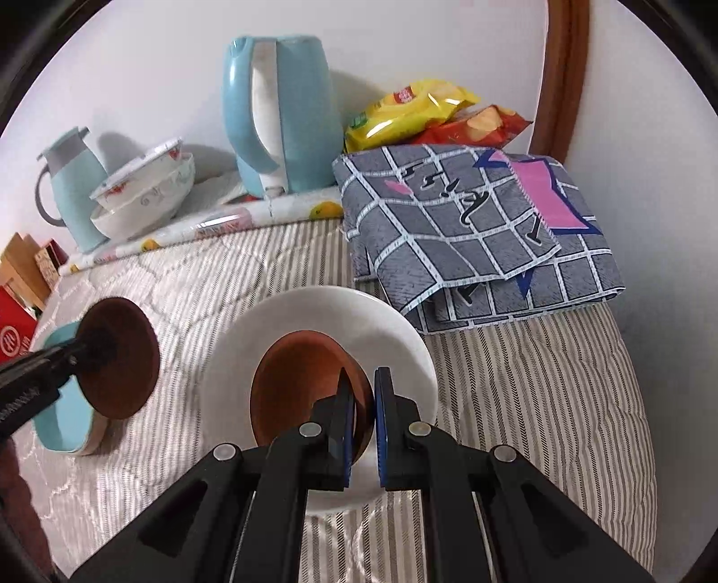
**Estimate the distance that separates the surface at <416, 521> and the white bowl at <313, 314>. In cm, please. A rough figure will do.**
About 15 centimetres.

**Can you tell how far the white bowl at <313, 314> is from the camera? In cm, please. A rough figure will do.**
About 16 centimetres.

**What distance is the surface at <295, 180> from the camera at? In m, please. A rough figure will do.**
About 0.29 metres.

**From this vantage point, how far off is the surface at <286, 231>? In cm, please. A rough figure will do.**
About 28 centimetres.

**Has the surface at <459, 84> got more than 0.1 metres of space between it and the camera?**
Yes.

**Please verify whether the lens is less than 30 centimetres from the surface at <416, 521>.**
Yes.

